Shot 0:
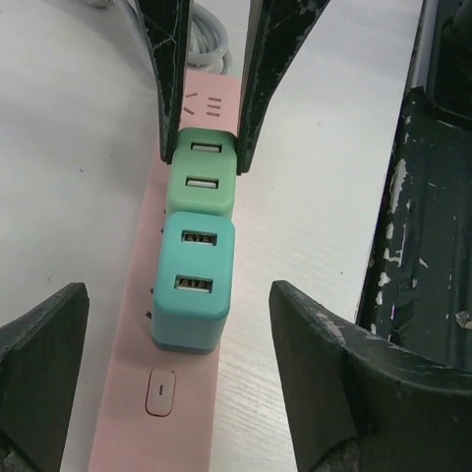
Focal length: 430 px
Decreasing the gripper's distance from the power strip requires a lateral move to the left.
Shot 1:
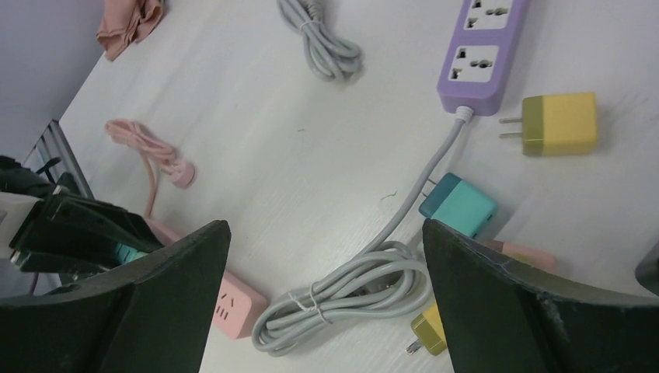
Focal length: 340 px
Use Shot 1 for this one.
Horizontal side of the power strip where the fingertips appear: left
